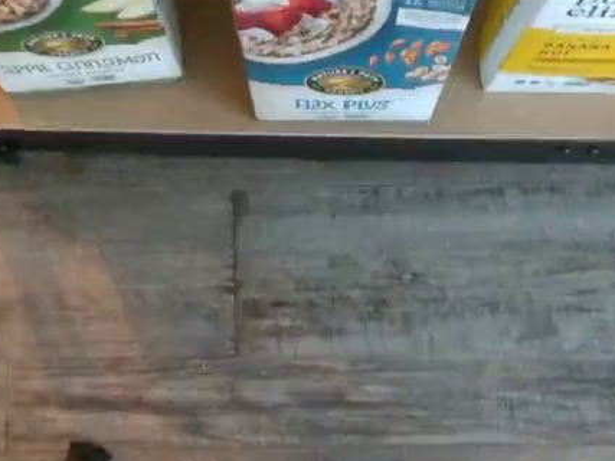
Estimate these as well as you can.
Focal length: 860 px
* **estimated depth of the surface at (396,224):** 696 millimeters
* **estimated depth of the surface at (208,188):** 702 millimeters
* **depth at the surface at (582,406):** 670 millimeters
* **the surface at (164,38)/the surface at (601,411) farther from lens:** The surface at (601,411)
* **the surface at (549,150) observed depth:** 663 millimeters
